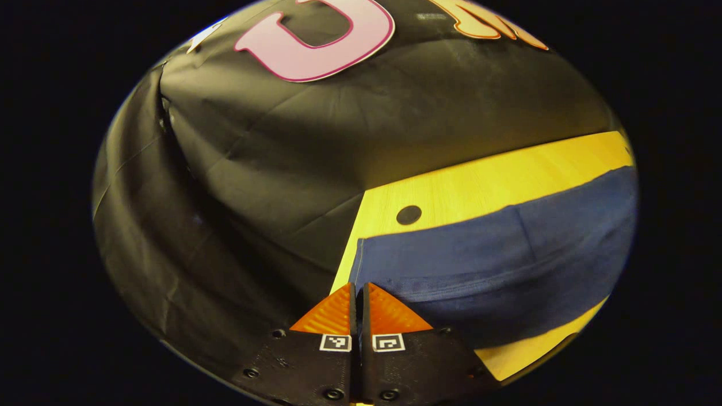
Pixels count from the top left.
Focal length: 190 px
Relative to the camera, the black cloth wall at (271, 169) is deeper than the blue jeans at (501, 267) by 162 mm.
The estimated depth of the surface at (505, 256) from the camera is 105 mm.
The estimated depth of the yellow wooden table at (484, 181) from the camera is 173 mm.
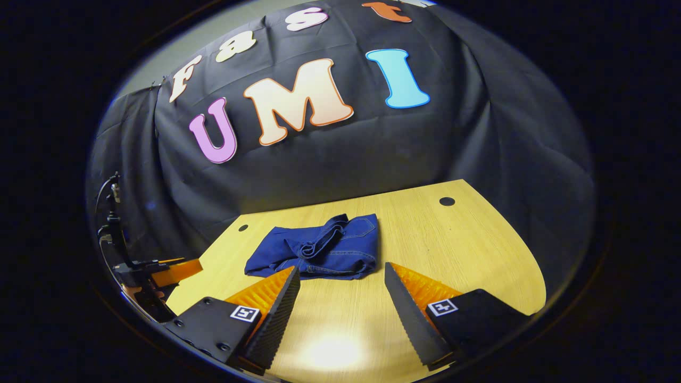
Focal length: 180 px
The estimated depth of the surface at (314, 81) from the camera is 470 mm.
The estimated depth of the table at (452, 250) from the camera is 336 mm.
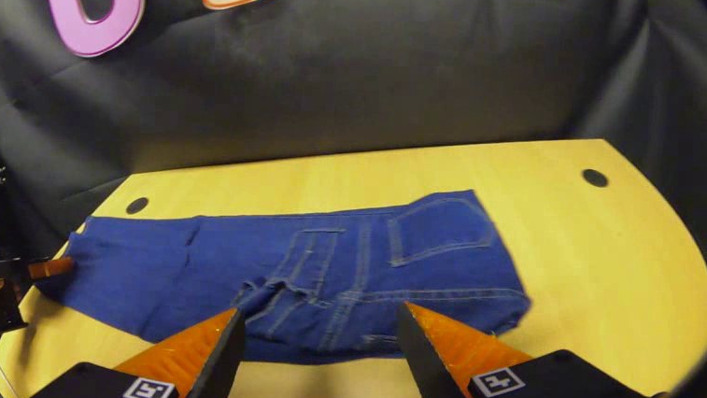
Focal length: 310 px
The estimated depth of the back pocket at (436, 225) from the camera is 369 mm.
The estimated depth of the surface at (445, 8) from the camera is 356 mm.
